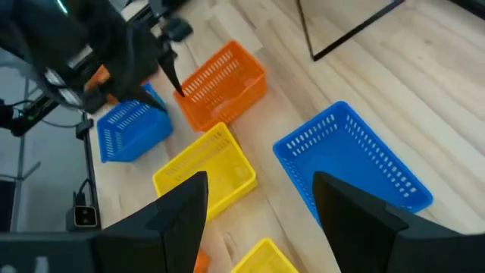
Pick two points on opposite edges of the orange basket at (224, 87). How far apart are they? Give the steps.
Real size ≈ 11.8 cm
Opposite edges: (200, 66), (241, 113)
Apparent size = sqrt((241 - 200)^2 + (113 - 66)^2) = 62 px
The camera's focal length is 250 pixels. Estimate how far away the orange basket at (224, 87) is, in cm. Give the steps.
Distance = focal length * real size / apparent size = 250 * 11.8 / 62 = 47.6 cm
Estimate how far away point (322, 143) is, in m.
0.367
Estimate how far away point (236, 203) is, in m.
0.394
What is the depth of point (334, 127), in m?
0.356
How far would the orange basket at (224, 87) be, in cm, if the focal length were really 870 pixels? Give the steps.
Distance = focal length * real size / apparent size = 870 * 11.8 / 62 = 165.6 cm
